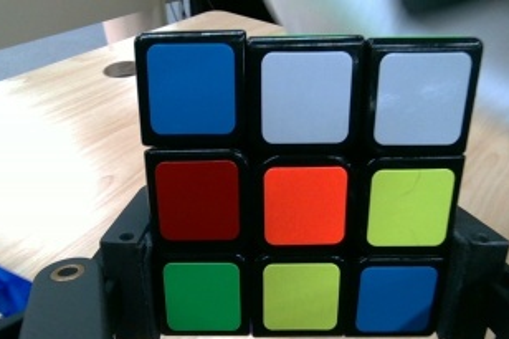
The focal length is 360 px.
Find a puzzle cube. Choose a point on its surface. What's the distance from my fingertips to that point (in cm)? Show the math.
Where the fingertips would meet: pixel (279, 204), depth ≈ 11.2 cm
Puzzle cube: pixel (306, 181), depth ≈ 7.1 cm
Ahead = object depth − fingertip depth = 7.1 − 11.2 = -4.1 cm
Right of the fingertips ≈ 0.2 cm
Down from the fingertips ≈ -0.5 cm
Distance = √(ahead² + right² + down²) = √((-4.1)² + 0.2² + (-0.5)²) = 4.1 cm
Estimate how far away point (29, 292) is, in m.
0.178
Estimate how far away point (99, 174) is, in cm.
28.7
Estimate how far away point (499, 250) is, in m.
0.071
